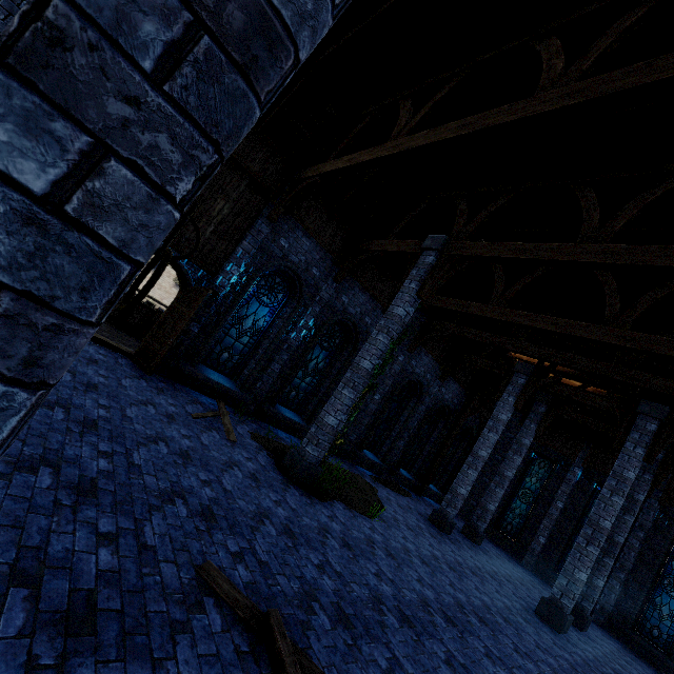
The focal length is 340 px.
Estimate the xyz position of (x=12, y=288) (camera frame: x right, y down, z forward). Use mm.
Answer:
(-742, -112, 770)

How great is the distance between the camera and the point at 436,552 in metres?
9.45

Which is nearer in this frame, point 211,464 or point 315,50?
point 211,464

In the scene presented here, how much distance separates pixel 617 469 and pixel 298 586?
11.0m

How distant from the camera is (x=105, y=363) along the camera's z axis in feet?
24.4

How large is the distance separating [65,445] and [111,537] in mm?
1503

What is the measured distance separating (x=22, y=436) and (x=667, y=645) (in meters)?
21.7

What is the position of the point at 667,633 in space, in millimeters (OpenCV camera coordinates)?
(12950, 11628, 13219)

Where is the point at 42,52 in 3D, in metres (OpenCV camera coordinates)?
(-0.63, -0.61, 0.72)

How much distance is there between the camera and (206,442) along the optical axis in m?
6.73

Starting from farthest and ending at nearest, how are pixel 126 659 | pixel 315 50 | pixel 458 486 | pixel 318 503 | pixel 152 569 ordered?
pixel 458 486 → pixel 315 50 → pixel 318 503 → pixel 152 569 → pixel 126 659

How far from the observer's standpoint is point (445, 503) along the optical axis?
42.2ft

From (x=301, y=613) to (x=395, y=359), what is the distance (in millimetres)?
11149

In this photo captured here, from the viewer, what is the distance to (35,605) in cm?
226

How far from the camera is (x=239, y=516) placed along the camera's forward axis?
16.0 ft

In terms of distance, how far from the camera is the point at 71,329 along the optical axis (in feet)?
2.81

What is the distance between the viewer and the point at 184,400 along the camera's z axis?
8.41 meters

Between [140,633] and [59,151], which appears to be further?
[140,633]

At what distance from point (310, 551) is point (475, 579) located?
22.2ft

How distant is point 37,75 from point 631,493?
17.1 metres

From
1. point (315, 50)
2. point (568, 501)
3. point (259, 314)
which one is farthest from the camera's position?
point (568, 501)

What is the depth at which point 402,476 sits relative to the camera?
16.0 meters

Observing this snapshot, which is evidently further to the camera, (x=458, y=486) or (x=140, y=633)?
(x=458, y=486)
